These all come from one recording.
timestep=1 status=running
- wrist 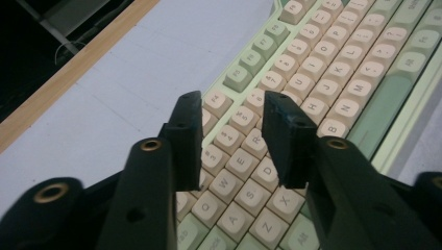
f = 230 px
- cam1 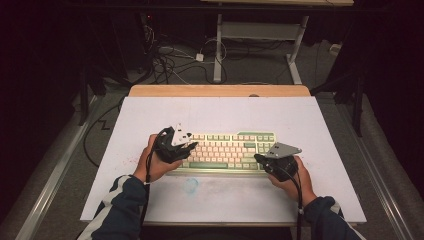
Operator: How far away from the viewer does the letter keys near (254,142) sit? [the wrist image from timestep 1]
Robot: About 16cm
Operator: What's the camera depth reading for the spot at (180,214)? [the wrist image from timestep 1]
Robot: About 15cm
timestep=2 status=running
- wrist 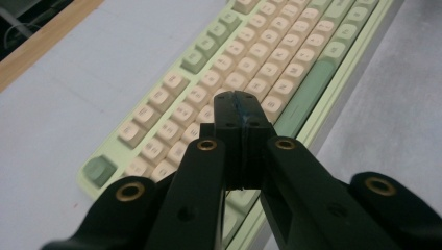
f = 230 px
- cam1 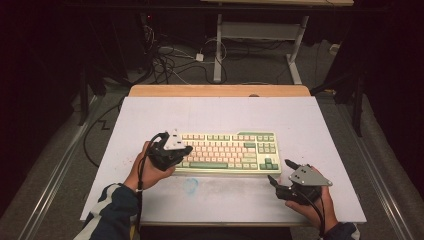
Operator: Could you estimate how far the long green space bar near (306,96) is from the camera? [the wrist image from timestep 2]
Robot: About 18cm
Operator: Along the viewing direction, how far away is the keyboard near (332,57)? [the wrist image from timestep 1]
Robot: About 18cm
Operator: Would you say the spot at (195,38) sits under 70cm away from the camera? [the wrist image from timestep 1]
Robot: Yes
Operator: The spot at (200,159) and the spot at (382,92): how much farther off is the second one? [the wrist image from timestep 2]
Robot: About 13cm
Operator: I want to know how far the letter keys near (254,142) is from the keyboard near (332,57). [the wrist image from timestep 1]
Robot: About 10cm
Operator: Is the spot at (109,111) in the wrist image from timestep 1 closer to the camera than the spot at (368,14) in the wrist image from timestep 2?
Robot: No
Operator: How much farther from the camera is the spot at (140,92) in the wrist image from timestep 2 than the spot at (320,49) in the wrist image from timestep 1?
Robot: 7cm
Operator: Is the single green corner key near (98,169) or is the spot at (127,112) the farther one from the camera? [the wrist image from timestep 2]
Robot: The spot at (127,112)
